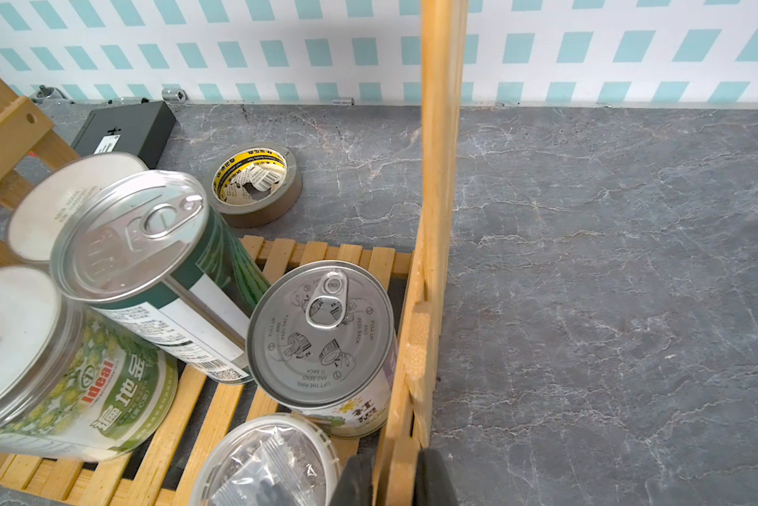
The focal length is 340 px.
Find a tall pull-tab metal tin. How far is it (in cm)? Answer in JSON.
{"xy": [150, 258], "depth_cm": 16.4}
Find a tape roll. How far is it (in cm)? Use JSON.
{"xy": [258, 167], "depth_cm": 37.2}
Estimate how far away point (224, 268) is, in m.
0.200
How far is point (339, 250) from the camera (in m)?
0.310
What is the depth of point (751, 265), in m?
0.278
